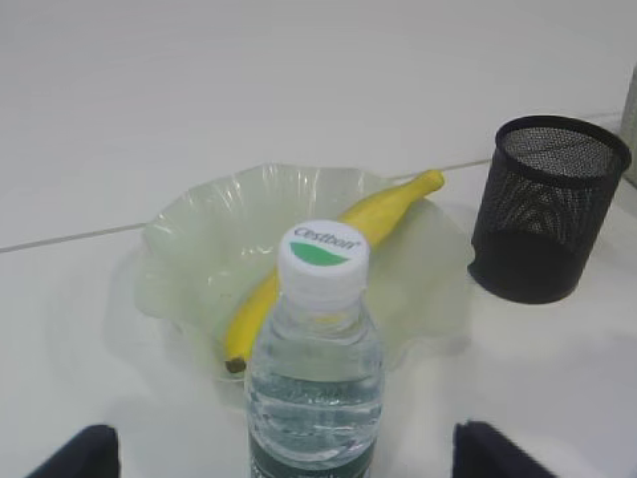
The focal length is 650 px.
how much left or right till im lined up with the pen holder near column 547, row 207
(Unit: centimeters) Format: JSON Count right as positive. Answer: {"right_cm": 16.8}
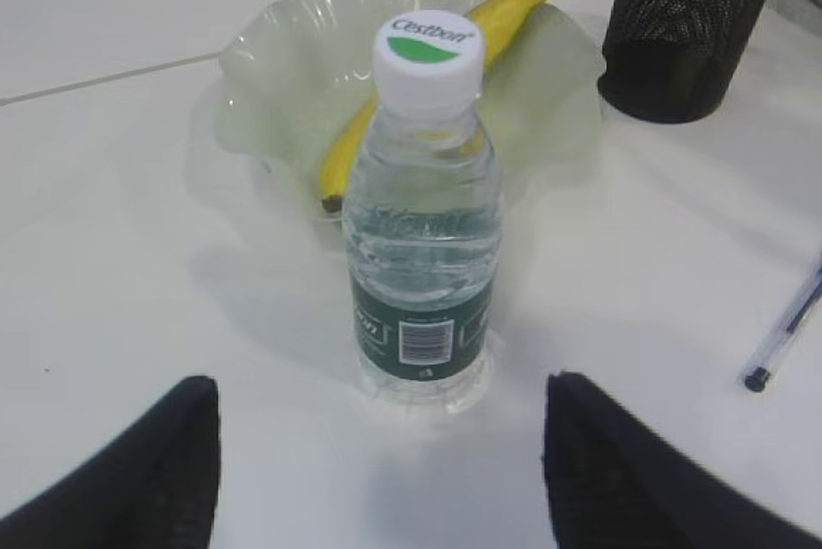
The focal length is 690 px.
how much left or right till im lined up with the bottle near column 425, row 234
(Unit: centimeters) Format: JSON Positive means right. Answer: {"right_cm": 1.6}
